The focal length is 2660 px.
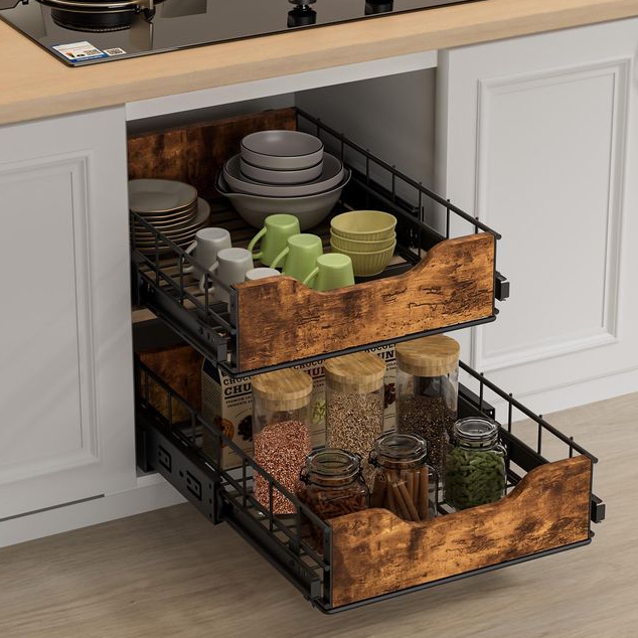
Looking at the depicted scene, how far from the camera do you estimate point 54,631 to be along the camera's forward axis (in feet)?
13.4

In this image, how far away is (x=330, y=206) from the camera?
182 inches

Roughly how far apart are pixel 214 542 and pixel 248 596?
0.82 ft

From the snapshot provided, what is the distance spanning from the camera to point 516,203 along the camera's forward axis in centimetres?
467

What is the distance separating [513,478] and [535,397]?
733mm

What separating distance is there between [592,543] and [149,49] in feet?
3.62

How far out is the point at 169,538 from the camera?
4.46m

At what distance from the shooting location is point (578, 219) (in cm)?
479

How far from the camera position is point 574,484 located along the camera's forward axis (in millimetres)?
3908

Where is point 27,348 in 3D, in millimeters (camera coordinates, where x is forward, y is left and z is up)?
(4143, 453, -46)

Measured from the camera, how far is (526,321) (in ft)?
15.9

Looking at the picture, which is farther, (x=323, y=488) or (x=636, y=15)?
(x=636, y=15)

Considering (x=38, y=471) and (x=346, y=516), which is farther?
(x=38, y=471)

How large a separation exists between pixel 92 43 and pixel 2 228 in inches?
15.8

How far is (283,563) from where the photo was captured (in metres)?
3.84

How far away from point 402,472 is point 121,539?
0.72 metres

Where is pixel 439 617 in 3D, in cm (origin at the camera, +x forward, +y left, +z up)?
(411, -19, -46)

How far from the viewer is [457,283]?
13.4 feet

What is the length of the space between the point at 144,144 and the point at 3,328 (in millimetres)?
771

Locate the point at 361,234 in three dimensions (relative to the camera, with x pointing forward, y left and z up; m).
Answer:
(4.37, -0.07, 0.14)

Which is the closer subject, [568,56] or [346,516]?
[346,516]
